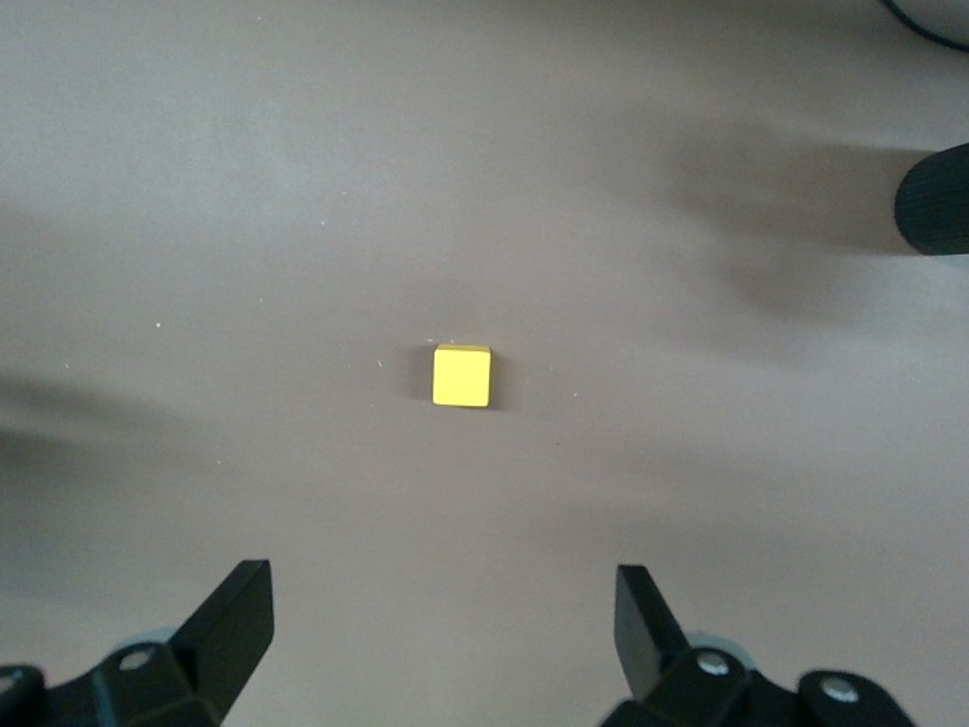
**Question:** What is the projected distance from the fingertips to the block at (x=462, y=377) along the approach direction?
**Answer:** Around 36.6 centimetres

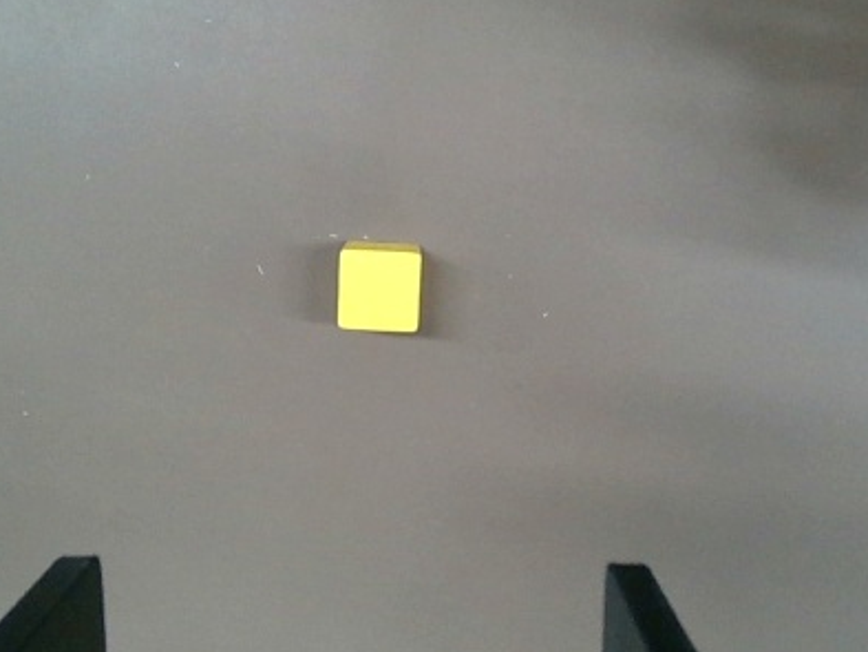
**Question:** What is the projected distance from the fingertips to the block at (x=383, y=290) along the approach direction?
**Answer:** Around 36.6 centimetres

